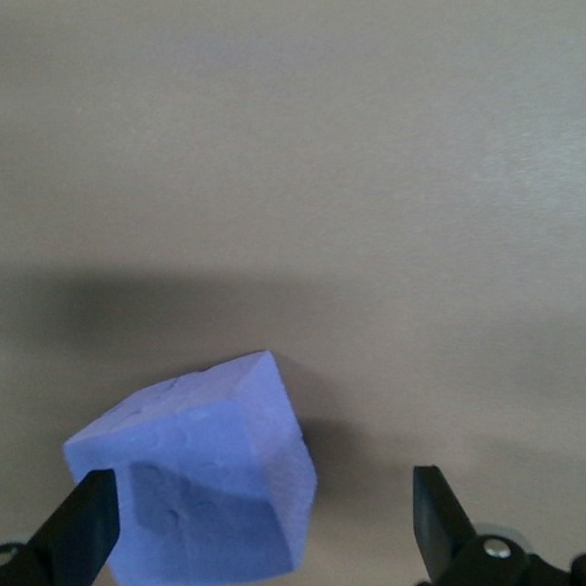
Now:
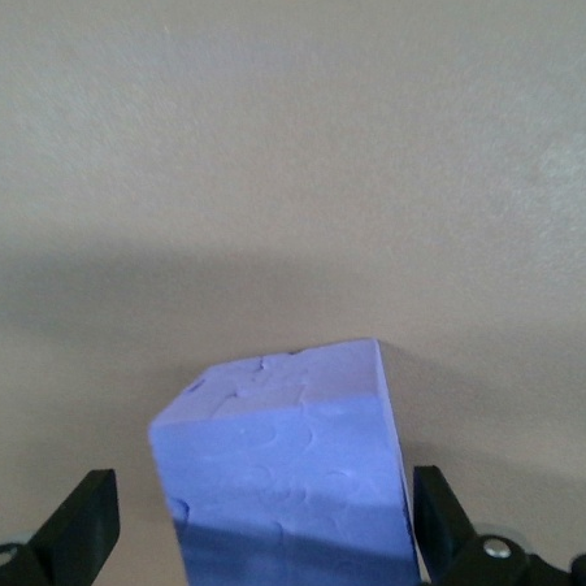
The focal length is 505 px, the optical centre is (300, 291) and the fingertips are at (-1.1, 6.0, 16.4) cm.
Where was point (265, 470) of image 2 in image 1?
[156, 469]
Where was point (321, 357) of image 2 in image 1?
[217, 372]
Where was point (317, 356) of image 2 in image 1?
[215, 371]
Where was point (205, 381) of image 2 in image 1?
[125, 403]
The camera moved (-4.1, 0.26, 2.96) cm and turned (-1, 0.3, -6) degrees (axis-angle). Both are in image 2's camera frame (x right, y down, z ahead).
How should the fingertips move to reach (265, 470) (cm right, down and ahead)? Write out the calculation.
Match in image 1: (156, 469)
Lens distortion: small
Without the rotation = (156, 469) rotated by (1, -0.3, 6) degrees = (137, 443)
Parallax in x = 137 - 265 = -128 px
Pixels from centre = 137 - 300 = -163 px
Depth = (focal length · move right - pixels from centre · move ahead) / parallax = (505 · (-4.1) - (-163) · 2.96) / (-128) = (-2070.5 - (-482.48)) / (-128) = -1588.02 / (-128) = 12.4 cm
Right of the camera = (x - centre x) · depth / focal length = (265 - 300) · 12.4 / 505 = -0.9 cm
Down from the camera = (y - centre y) · depth / focal length = (470 - 291) · 12.4 / 505 = 4.4 cm
Offset = (right, down, depth) - fingertips = (-0.9, 4.4, 12.4) - (-1.1, 6.0, 16.4) = (0.2, -1.6, -4.0) cm
Between the fingers? no
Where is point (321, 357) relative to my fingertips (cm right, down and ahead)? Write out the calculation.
Match in image 1: (217, 372)
Lens distortion: small
Without the rotation = (217, 372) rotated by (1, -0.3, 6) degrees = (207, 354)
Parallax in x = 207 - 321 = -114 px
Pixels from centre = 207 - 300 = -93 px
Depth = (focal length · move right - pixels from centre · move ahead) / parallax = (505 · (-4.1) - (-93) · 2.96) / (-114) = (-2070.5 - (-275.28)) / (-114) = -1795.22 / (-114) = 15.7 cm
Right of the camera = (x - centre x) · depth / focal length = (321 - 300) · 15.7 / 505 = 0.7 cm
Down from the camera = (y - centre y) · depth / focal length = (357 - 291) · 15.7 / 505 = 2.1 cm
Offset = (right, down, depth) - fingertips = (0.7, 2.1, 15.7) - (-1.1, 6.0, 16.4) = (1.8, -3.9, -0.7) cm
Between the fingers? no
